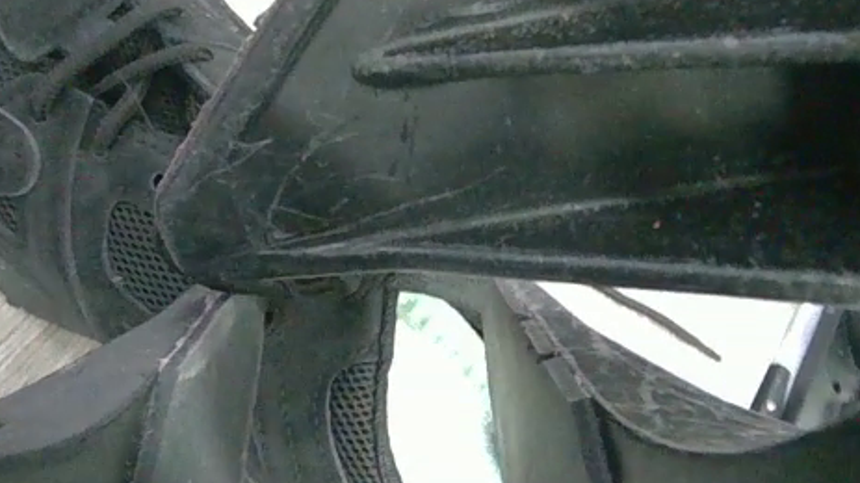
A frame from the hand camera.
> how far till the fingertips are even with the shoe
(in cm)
5.2 cm
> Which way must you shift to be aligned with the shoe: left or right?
left
